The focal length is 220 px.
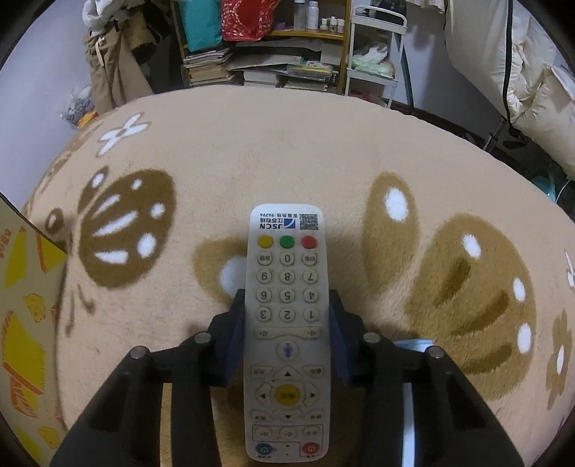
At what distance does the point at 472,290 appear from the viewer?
0.12 metres

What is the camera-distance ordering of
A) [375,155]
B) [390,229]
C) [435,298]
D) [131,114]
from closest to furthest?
1. [435,298]
2. [390,229]
3. [375,155]
4. [131,114]

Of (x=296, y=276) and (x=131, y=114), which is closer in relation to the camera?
(x=296, y=276)

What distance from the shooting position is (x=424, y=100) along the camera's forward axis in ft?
2.79

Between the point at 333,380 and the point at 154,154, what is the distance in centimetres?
24.2

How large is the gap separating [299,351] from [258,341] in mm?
20

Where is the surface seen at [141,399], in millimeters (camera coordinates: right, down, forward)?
(-46, 51, 43)

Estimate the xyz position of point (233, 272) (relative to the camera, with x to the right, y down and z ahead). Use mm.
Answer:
(-33, 23, 131)

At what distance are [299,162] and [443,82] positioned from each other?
1183mm

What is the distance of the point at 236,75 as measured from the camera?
0.76 metres

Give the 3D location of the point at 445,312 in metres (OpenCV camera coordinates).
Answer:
(0.103, 0.050, 0.111)

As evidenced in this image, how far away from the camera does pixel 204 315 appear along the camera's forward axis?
11.7 centimetres

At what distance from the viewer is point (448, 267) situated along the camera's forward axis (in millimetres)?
126

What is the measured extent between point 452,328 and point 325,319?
3.60 inches

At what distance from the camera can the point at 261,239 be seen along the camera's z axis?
4.57 inches

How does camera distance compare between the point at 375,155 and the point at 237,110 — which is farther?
the point at 237,110

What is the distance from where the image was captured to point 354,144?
0.621 ft

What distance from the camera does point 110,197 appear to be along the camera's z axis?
0.16 metres

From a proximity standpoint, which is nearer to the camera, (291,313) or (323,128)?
(291,313)

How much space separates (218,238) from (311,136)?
128mm

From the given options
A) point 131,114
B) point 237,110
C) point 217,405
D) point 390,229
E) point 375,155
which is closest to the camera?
point 217,405

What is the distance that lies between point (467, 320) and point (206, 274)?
0.582 feet

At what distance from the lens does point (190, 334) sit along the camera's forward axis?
0.11 metres
